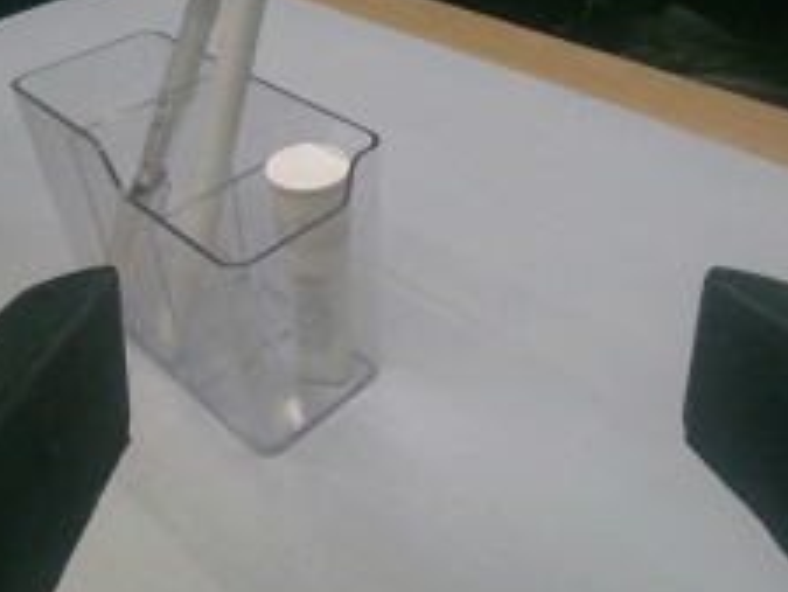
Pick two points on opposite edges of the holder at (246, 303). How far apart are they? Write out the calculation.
Real size ≈ 15.9 cm
Edge pixels: (118, 43), (359, 387)
Size in the image = √((359 - 118)² + (387 - 43)²) = 420 px
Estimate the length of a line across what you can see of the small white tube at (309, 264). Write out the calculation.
Real size ≈ 7.7 cm
Edge pixels: (307, 145), (312, 379)
Size in the image = √((312 - 307)² + (379 - 145)²) = 234 px
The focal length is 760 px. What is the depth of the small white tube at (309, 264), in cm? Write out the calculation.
Depth = focal length · real size / size in the image = 760 · 7.7 / 234 = 25.0 cm
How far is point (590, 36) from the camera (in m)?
1.955
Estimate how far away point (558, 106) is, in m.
0.443
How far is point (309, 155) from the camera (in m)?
0.243
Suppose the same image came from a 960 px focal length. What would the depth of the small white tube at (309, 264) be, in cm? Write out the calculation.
Depth = focal length · real size / size in the image = 960 · 7.7 / 234 = 31.6 cm
